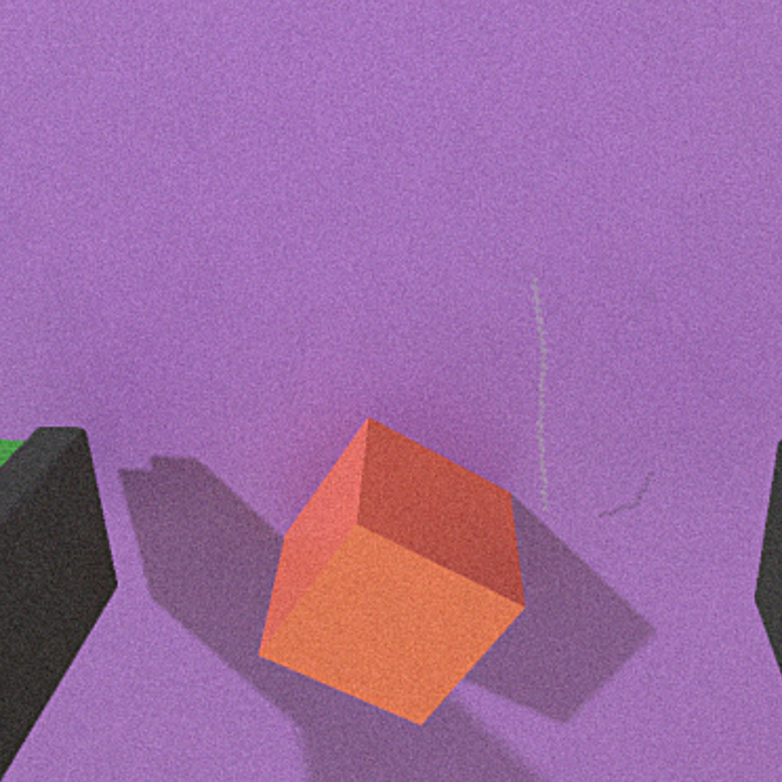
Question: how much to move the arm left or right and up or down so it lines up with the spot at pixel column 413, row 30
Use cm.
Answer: left 0.2, then up 5.9

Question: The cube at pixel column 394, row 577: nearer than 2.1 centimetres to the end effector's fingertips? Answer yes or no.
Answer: Yes.

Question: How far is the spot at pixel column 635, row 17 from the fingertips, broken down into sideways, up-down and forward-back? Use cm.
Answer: right 2.4, then up 6.0, then forward 1.5

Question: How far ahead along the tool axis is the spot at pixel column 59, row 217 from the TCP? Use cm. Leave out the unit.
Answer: 1.0

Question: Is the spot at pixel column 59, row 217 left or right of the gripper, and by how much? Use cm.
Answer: left 4.7

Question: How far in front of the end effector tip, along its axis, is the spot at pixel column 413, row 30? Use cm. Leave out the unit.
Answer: 1.3

